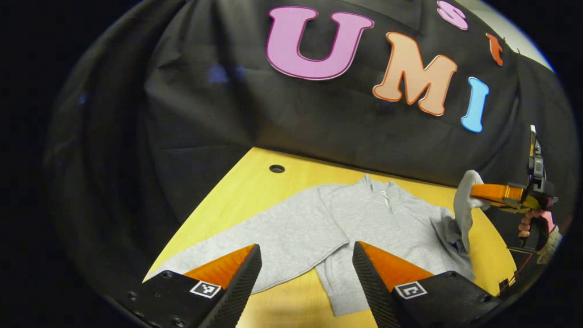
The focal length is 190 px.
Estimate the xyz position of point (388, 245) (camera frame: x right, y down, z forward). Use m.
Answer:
(0.223, 0.217, 0.341)

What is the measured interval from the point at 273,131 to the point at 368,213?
45.0 centimetres

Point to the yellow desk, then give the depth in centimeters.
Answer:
(230, 199), 44.8 centimeters

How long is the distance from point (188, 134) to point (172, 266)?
53.2 centimetres

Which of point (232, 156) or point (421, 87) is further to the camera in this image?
point (232, 156)

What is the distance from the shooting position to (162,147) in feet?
1.90

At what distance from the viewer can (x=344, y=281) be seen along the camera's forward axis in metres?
0.25

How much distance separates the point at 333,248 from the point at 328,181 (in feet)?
0.99

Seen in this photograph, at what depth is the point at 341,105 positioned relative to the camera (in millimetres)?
544

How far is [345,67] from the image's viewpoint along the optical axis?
18.26 inches

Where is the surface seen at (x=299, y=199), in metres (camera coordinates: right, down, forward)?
(0.021, 0.107, 0.473)

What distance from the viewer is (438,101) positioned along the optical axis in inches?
17.48

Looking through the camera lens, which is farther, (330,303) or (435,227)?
(435,227)

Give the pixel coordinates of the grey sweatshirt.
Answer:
(343,227)

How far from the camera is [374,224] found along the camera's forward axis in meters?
0.41

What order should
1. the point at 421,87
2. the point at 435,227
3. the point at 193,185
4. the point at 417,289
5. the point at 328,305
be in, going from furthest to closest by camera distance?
the point at 193,185, the point at 421,87, the point at 435,227, the point at 328,305, the point at 417,289

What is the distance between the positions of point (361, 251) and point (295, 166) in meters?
0.54

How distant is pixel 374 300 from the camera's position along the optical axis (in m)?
0.07

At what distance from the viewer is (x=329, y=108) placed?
21.97 inches
